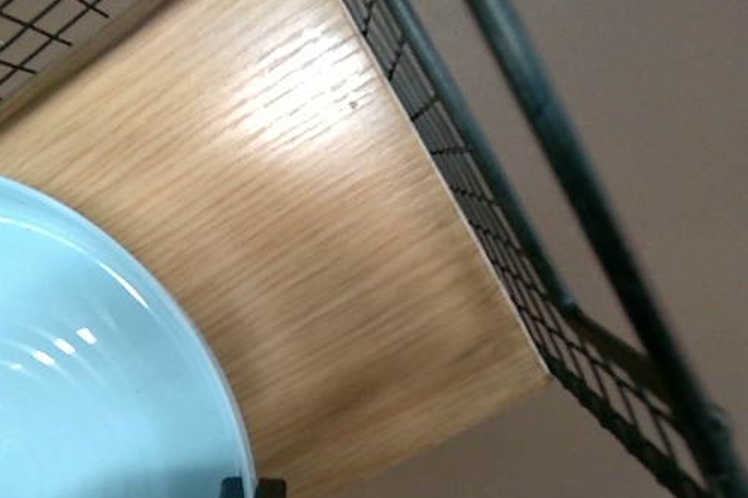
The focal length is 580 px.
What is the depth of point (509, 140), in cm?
30.6
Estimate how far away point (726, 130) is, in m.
0.296
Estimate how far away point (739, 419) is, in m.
0.334
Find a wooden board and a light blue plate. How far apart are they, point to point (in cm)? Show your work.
Wooden board: at (229, 130), depth ≈ 15.9 cm
Light blue plate: at (23, 408), depth ≈ 16.9 cm
Gap in the image plane ≈ 9.9 cm
Depth gap = 16.9 - 15.9 = 1.0 cm
Total distance = √(gap in the image plane² + depth gap²) = √(9.9² + 1.0²) = 10.0 cm
